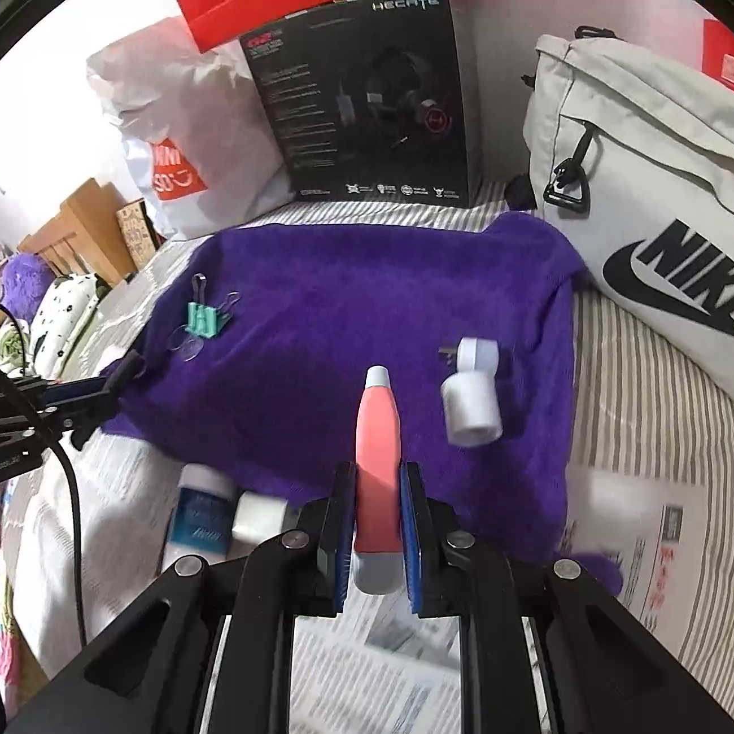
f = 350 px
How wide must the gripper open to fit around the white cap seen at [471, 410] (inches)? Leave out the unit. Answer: 1.1
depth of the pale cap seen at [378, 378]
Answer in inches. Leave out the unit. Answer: 5.5
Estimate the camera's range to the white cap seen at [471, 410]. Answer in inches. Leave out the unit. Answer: 6.6
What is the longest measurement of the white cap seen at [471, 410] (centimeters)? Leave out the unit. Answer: 3.9
